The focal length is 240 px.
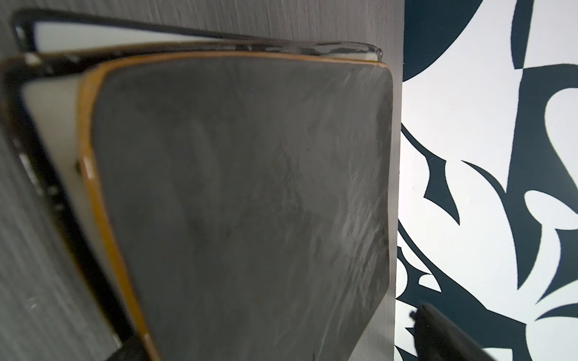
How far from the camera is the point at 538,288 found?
317mm

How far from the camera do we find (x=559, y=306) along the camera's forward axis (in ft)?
1.013

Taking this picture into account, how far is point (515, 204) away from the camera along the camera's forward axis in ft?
0.997

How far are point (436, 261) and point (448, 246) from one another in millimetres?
36

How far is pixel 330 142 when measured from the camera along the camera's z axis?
0.489 feet

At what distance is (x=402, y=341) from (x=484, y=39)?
0.525m

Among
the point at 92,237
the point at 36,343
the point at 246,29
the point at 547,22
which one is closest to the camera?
the point at 92,237

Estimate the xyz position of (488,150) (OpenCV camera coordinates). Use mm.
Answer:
(259, -37, 305)

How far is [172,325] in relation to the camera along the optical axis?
0.286 ft

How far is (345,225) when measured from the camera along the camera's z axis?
175 mm

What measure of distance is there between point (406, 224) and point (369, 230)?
24.7cm

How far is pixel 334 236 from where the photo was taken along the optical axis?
0.166 meters

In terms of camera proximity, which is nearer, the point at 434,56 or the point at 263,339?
the point at 263,339

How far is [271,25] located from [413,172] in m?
0.316

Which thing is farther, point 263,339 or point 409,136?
point 409,136

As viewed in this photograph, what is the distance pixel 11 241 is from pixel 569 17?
430 millimetres

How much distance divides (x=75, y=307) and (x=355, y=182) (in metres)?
0.166

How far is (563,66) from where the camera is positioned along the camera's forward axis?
9.41 inches

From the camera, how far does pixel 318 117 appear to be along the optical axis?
0.448 ft

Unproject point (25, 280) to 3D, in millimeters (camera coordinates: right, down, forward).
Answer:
(-94, 34, 90)

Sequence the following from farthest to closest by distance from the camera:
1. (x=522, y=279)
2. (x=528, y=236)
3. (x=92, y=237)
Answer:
1. (x=522, y=279)
2. (x=528, y=236)
3. (x=92, y=237)

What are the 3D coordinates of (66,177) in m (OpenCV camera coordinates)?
(-0.061, -0.001, 0.068)

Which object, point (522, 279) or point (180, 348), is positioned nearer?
point (180, 348)
